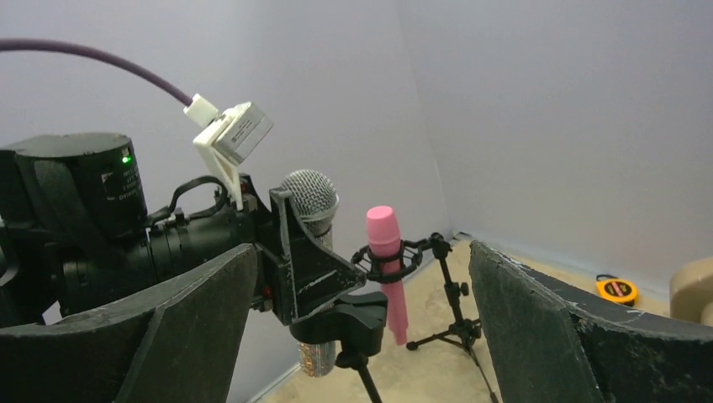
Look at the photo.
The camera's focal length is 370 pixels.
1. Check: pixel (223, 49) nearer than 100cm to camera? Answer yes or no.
yes
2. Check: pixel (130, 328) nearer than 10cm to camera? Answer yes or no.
yes
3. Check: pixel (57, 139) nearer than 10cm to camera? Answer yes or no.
no
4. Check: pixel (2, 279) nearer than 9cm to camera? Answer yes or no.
no
